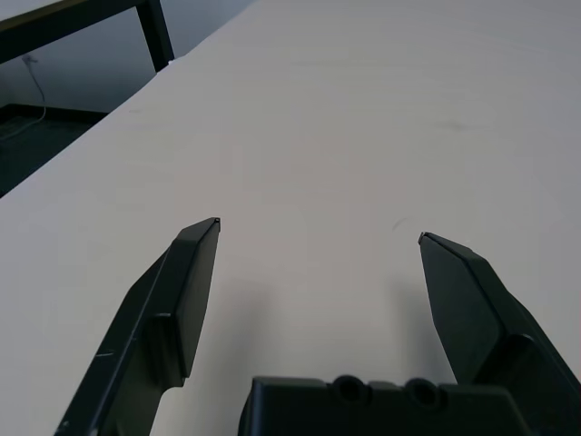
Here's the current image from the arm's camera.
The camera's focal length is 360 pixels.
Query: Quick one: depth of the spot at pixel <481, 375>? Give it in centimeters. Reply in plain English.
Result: The camera sees the spot at pixel <481, 375> at a depth of 8.5cm.
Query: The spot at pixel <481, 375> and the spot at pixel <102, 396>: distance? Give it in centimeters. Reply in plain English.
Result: The spot at pixel <102, 396> lies at a distance from the spot at pixel <481, 375> of about 8.1cm.
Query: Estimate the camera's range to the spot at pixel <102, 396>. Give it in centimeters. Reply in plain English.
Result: In camera coordinates, the spot at pixel <102, 396> has a depth of 6.0cm.
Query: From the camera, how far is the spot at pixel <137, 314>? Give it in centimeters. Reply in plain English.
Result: The image puts the spot at pixel <137, 314> at a depth of 7.6cm.
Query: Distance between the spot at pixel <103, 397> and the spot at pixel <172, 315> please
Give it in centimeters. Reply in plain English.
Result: As the crow flies, the spot at pixel <103, 397> to the spot at pixel <172, 315> is 2.0cm.
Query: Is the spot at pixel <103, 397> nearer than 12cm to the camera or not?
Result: Yes.
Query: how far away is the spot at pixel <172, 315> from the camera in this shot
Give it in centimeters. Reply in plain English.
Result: The range from the camera to the spot at pixel <172, 315> is 7.7cm.
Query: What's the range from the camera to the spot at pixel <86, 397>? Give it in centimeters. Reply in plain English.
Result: From the viewpoint of this photo, the spot at pixel <86, 397> is 6.0cm away.
